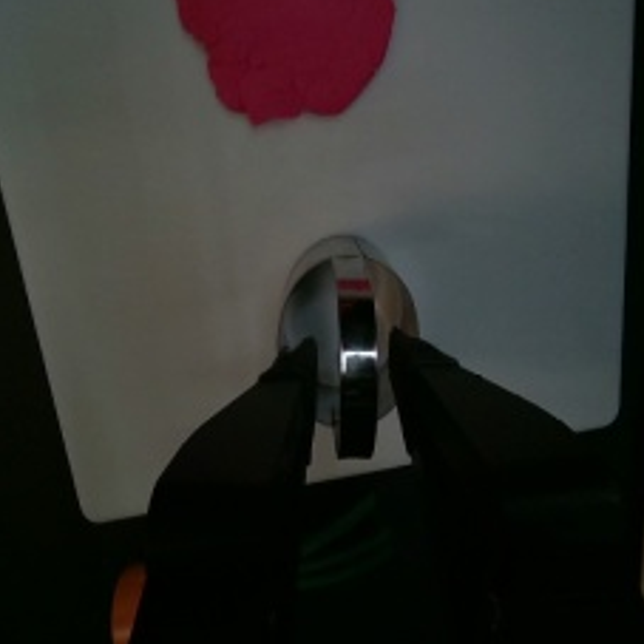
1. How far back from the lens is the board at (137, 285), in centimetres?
20.1 centimetres
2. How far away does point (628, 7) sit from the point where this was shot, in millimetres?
186 millimetres
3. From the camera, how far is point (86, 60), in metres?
0.180 metres
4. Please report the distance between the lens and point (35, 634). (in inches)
9.5 inches
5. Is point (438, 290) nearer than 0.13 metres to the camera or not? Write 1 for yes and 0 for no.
0
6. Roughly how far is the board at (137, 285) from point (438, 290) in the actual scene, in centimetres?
13.9 centimetres
